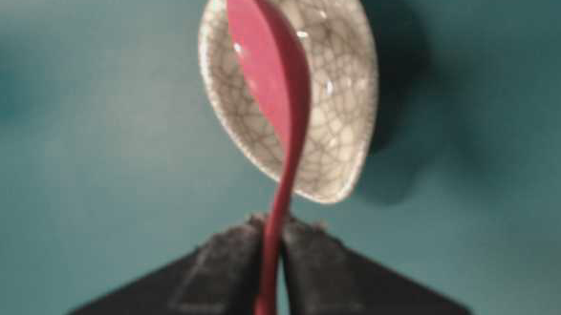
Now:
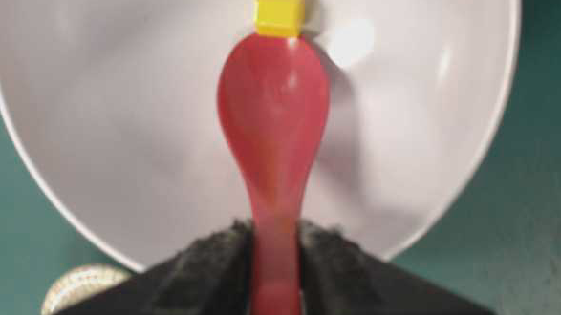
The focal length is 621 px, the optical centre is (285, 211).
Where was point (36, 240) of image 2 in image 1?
[184, 1]
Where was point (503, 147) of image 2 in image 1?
out of view
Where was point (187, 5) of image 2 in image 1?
out of view
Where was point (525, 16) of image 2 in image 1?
out of view
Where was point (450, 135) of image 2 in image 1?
out of view
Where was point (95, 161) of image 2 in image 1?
out of view
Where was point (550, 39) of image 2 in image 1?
out of view
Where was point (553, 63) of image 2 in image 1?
out of view
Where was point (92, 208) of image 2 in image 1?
out of view
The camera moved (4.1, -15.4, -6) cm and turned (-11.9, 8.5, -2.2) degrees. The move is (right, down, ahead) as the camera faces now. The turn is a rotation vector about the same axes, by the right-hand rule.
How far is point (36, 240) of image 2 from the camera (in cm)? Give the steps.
In image 1: (184, 1)
Lens distortion: small
Corrected for the turn = (184, 1) rotated by (11.9, -8.5, 2.2) degrees = (82, -174)
Parallax in y = -174 − 240 = -414 px
Pixels from centre = -174 − 211 = -385 px
Depth = (focal length × move down − pixels from centre × move ahead) ÷ parallax = (621 × (-15.4) − (-385) × (-6)) ÷ (-414) = (-9563.4 − 2310) ÷ (-414) = -11873.4 ÷ (-414) = 28.7 cm
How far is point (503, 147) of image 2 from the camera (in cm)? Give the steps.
In image 1: out of view, so can't triangulate
Depth ≈ 23.0 cm
